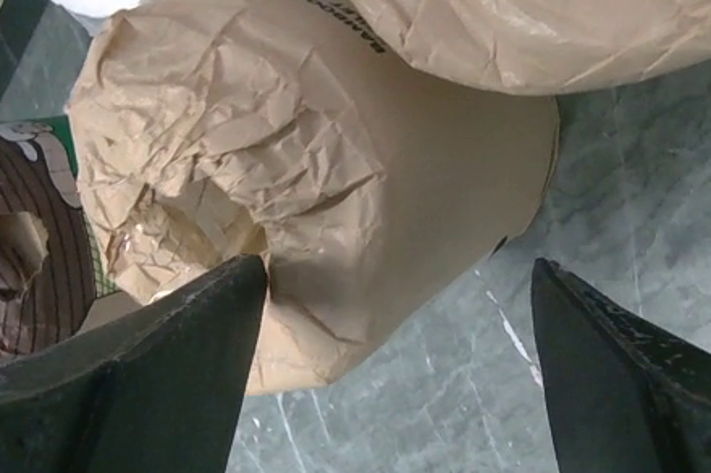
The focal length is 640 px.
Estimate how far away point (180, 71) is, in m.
0.13
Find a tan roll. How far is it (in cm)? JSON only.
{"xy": [311, 189], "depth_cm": 12.4}
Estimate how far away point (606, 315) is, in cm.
10.7
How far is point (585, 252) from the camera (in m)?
0.23
